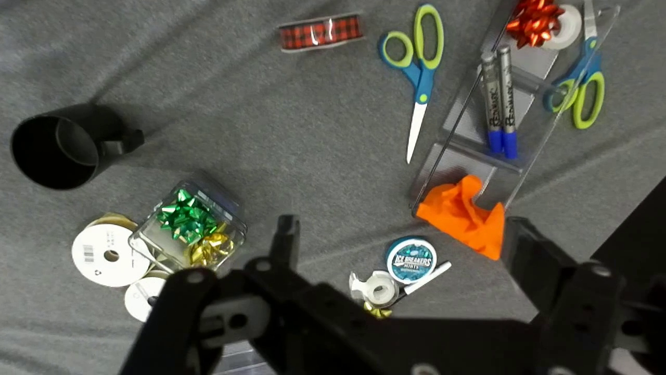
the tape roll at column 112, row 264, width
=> approx. 9.9 centimeters
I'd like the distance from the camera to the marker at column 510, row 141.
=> approx. 52.2 centimeters
